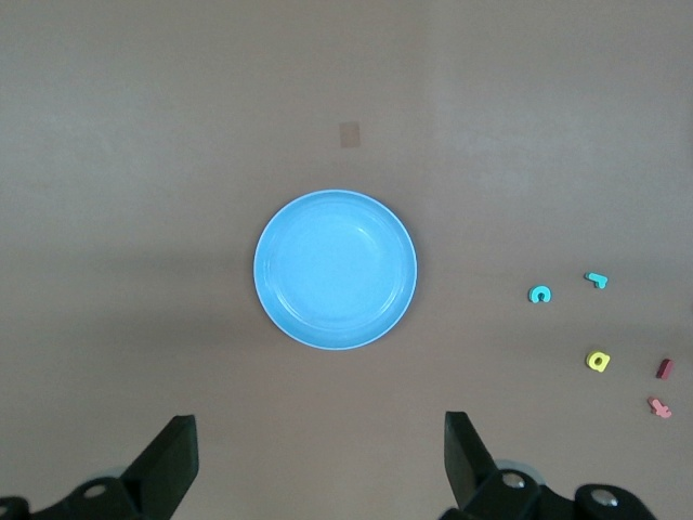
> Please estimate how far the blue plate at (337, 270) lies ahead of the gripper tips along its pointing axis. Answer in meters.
The blue plate at (337, 270) is 0.370 m ahead.
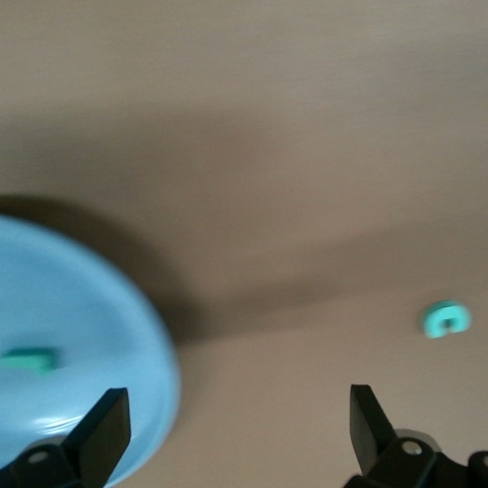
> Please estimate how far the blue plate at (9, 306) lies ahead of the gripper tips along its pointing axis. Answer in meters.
The blue plate at (9, 306) is 0.055 m ahead.
